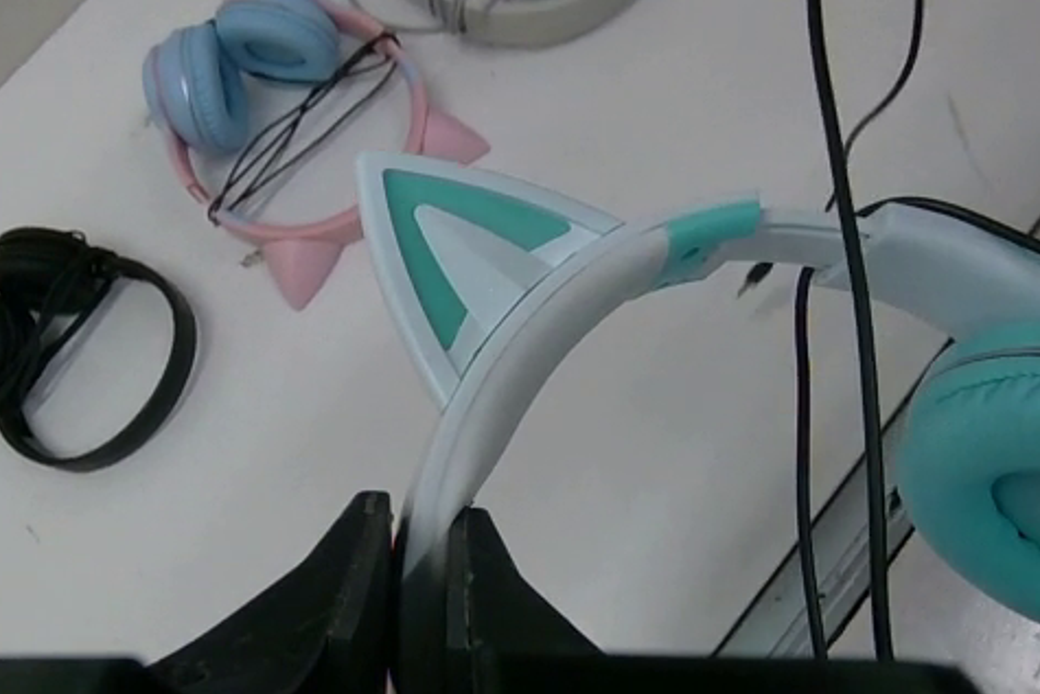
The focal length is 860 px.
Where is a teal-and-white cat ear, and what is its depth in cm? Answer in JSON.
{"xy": [465, 239], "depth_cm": 15.7}
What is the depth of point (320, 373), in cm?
55.3
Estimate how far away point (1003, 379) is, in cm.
17.4
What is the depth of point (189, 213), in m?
0.617
